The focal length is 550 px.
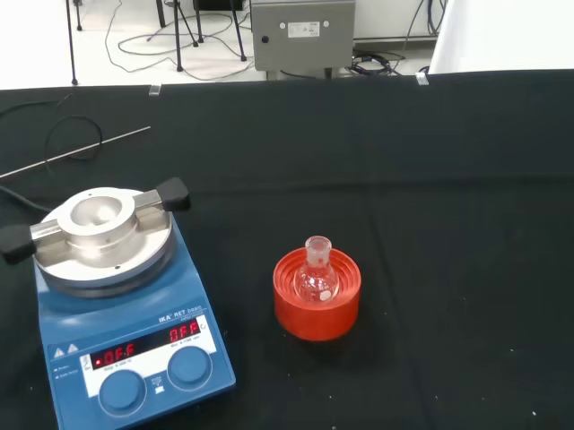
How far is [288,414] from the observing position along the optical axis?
52.2 cm

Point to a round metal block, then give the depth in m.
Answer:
[103,236], 0.548 m

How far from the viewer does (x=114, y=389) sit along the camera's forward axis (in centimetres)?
50.1

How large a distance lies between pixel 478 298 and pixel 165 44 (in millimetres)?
2662

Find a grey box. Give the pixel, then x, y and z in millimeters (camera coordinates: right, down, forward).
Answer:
[301,30], at (51, -768, 2277)

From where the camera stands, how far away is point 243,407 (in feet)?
1.73

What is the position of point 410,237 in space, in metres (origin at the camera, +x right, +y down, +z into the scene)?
(0.155, 0.028, 0.703)

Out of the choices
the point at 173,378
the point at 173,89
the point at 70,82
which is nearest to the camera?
the point at 173,378

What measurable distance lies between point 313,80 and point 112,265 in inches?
24.36

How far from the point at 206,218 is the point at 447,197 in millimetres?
333

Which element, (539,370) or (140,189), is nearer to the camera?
(539,370)

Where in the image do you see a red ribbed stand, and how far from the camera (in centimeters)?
(317, 305), 56.6 centimeters

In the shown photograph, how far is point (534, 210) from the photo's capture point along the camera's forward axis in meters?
0.74

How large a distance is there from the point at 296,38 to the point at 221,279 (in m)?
1.84

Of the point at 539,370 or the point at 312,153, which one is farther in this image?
the point at 312,153

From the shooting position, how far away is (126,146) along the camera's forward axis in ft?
2.87

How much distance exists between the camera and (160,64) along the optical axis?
275.7 centimetres

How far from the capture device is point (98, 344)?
1.735ft

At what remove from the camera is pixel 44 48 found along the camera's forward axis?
2873mm

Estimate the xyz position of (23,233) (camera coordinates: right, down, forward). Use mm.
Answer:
(-265, 17, 551)
